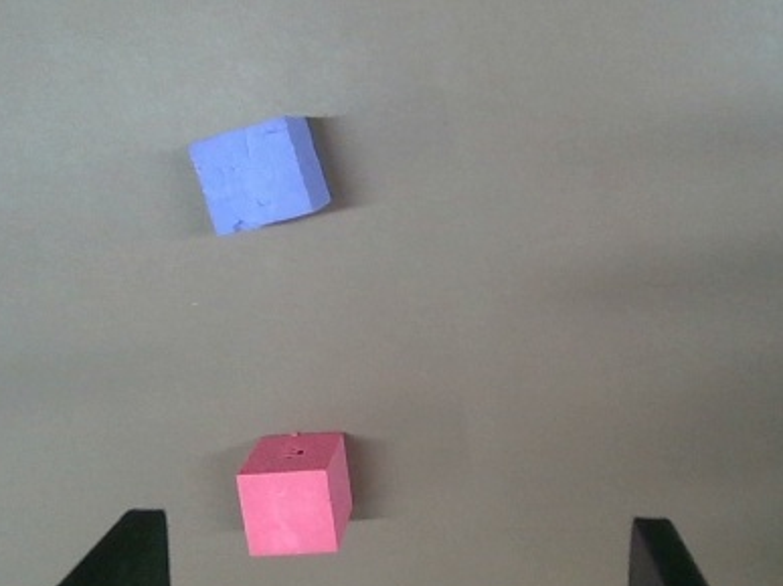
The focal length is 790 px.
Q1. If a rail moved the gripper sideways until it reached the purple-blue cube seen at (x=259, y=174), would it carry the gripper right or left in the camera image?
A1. left

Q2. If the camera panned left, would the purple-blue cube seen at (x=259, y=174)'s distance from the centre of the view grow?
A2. no

